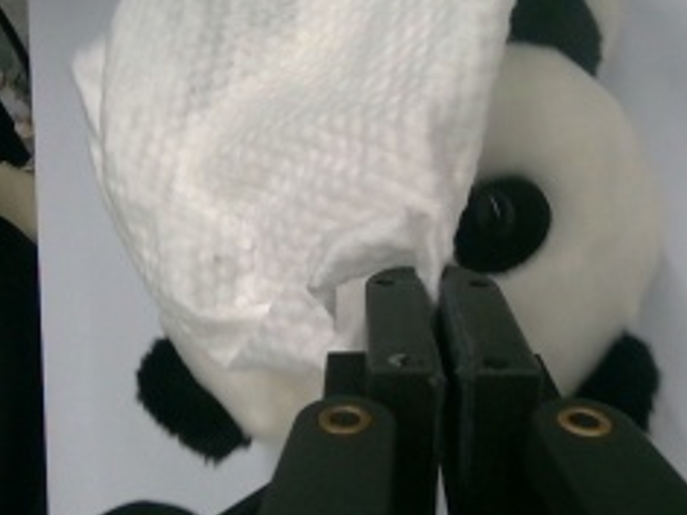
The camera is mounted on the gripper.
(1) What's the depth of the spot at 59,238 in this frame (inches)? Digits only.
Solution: 11.2
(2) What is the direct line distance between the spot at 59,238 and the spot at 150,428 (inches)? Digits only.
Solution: 4.1
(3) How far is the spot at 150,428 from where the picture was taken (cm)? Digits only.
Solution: 23.6
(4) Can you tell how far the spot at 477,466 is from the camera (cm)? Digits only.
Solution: 7.5
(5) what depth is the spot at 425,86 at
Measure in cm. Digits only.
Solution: 11.3
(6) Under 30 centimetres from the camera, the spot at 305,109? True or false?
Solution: true
